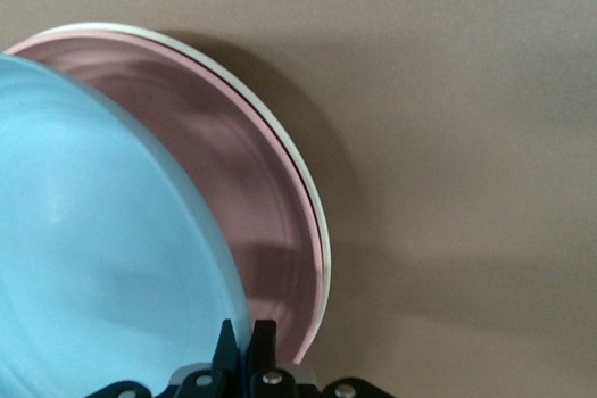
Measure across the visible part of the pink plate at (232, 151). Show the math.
Actual span: about 14.2 cm
Edges: (92, 30), (326, 295)
Span in the image = sqrt((326 - 92)^2 + (295 - 30)^2) = 354 px
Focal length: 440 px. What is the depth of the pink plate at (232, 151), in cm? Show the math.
Distance = focal length * actual span / span in the image = 440 * 14.2 / 354 = 17.6 cm
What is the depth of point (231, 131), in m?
0.191
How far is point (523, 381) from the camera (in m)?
0.205
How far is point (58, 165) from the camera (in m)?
0.175
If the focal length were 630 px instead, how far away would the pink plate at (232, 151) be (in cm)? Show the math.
Distance = focal length * actual span / span in the image = 630 * 14.2 / 354 = 25.3 cm
